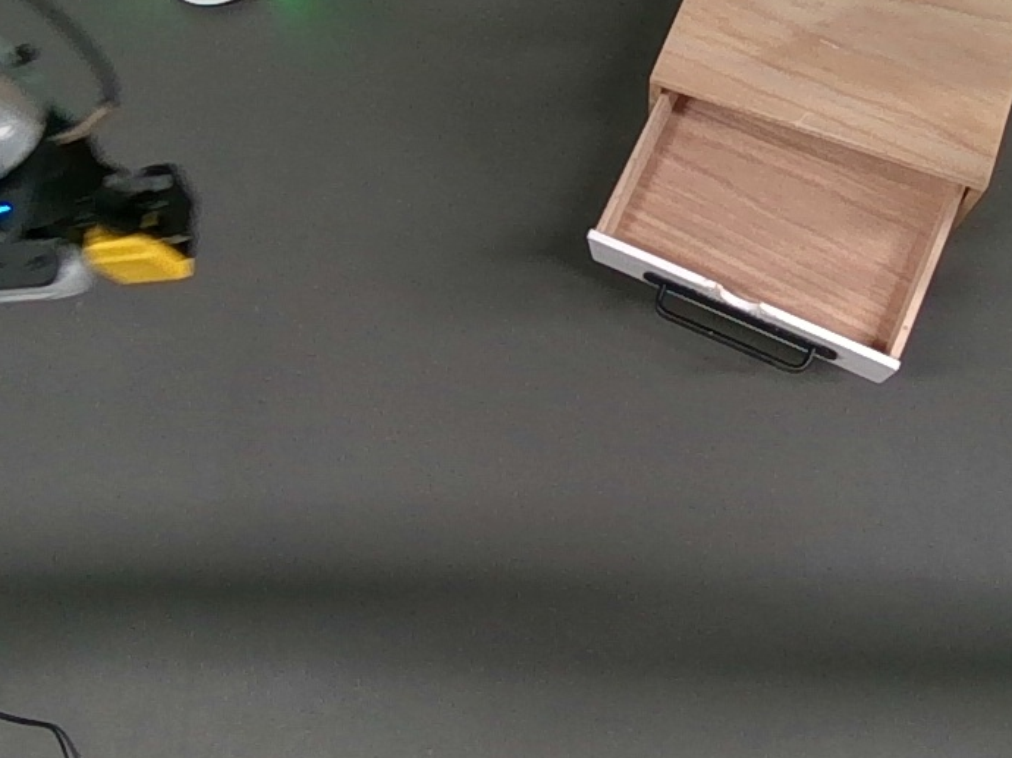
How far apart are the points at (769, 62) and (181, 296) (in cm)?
72.1
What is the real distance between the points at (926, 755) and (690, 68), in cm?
71.1
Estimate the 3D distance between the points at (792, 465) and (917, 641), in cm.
20.8
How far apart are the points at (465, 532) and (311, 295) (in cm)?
33.2
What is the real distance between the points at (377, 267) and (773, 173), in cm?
47.1
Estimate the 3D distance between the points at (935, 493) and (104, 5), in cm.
119.8
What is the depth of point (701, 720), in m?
0.945
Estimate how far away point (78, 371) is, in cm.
109.4
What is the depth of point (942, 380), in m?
1.050
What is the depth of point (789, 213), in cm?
99.8
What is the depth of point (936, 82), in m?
0.940
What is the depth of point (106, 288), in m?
1.129
